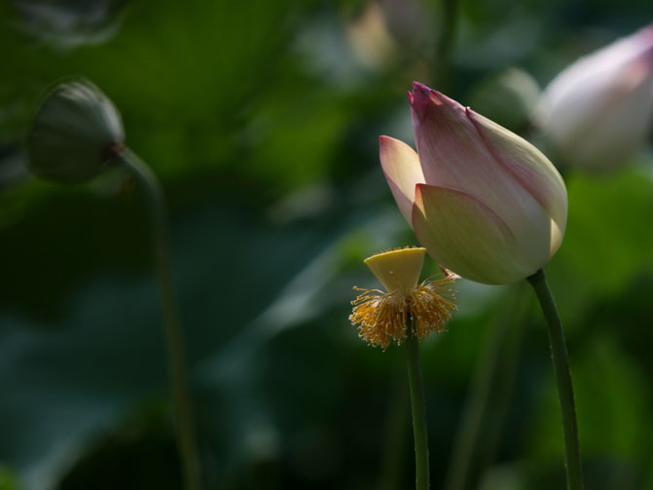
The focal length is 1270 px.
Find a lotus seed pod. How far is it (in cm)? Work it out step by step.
Location: (73, 133)
Edges: (49, 179), (96, 87)
Size in the image = √((96 − 49)² + (179 − 87)²) = 103 px
True size ≈ 6.8 cm
Distance = focal length × true size / size in the image = 1270 × 6.8 / 103 = 83.8 cm
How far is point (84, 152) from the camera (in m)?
0.836
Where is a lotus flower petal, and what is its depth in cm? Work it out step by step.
Location: (478, 170)
Edges: (412, 96), (550, 248)
Size in the image = √((550 − 412)² + (248 − 96)²) = 205 px
True size ≈ 11.1 cm
Distance = focal length × true size / size in the image = 1270 × 11.1 / 205 = 68.8 cm
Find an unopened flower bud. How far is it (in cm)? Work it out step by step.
Location: (475, 192)
Edges: (409, 93), (543, 264)
Size in the image = √((543 − 409)² + (264 − 93)²) = 217 px
True size ≈ 11.8 cm
Distance = focal length × true size / size in the image = 1270 × 11.8 / 217 = 69.1 cm
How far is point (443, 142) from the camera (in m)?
0.681
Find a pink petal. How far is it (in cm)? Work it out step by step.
Location: (527, 170)
Edges: (469, 108), (566, 221)
Size in the image = √((566 − 469)² + (221 − 108)²) = 149 px
True size ≈ 8.1 cm
Distance = focal length × true size / size in the image = 1270 × 8.1 / 149 = 69.0 cm
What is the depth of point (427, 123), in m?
0.682
